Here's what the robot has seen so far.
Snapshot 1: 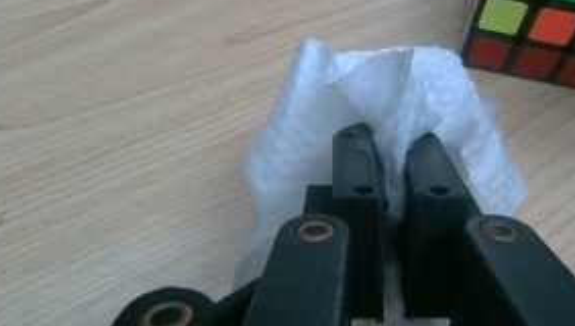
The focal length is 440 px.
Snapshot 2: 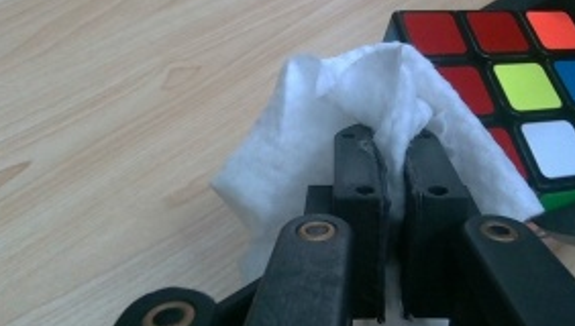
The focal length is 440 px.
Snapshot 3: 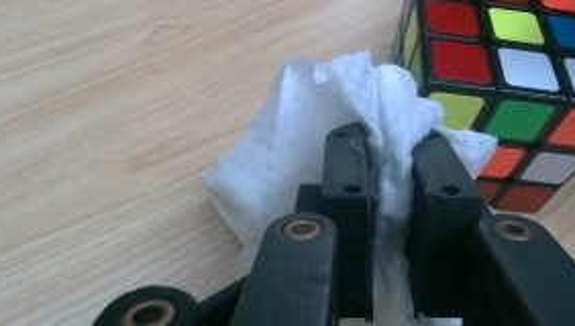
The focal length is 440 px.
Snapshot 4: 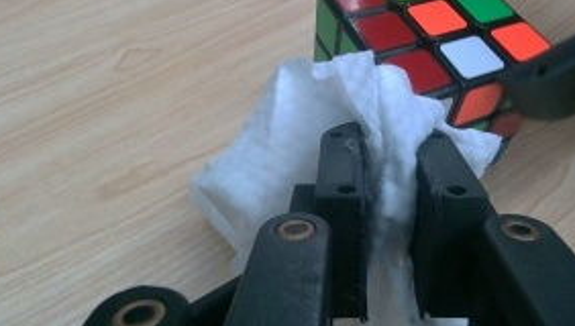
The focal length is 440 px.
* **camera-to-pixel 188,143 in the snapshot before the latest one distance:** 16.4 centimetres
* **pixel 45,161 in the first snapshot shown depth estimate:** 16.6 centimetres
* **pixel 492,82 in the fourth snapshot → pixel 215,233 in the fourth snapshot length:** 9.9 centimetres
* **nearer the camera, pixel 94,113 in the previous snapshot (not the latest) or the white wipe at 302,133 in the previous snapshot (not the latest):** the white wipe at 302,133 in the previous snapshot (not the latest)
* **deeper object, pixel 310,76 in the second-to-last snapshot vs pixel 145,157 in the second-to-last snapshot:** pixel 145,157 in the second-to-last snapshot
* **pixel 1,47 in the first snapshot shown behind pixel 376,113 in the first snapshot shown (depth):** 10.9 centimetres
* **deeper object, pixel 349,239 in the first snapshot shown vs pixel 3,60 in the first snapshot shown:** pixel 3,60 in the first snapshot shown
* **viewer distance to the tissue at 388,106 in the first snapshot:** 8.7 centimetres
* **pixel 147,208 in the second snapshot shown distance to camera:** 18.6 centimetres
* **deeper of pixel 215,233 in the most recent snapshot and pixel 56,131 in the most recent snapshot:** pixel 56,131 in the most recent snapshot
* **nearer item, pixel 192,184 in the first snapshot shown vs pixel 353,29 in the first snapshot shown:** pixel 192,184 in the first snapshot shown
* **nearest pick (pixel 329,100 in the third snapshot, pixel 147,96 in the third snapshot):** pixel 329,100 in the third snapshot
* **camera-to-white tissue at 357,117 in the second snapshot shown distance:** 8.9 centimetres
